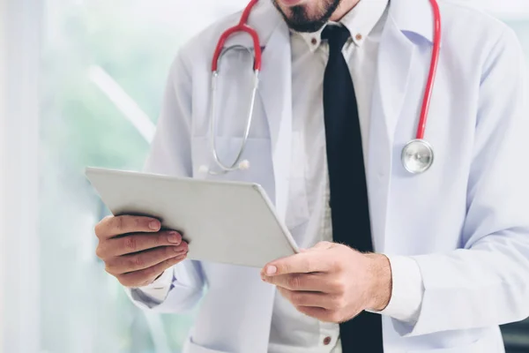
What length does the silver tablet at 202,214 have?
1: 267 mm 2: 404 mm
1
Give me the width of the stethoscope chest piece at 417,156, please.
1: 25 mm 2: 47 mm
2
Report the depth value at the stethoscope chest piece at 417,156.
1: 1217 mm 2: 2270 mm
1
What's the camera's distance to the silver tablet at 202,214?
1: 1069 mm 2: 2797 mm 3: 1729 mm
1
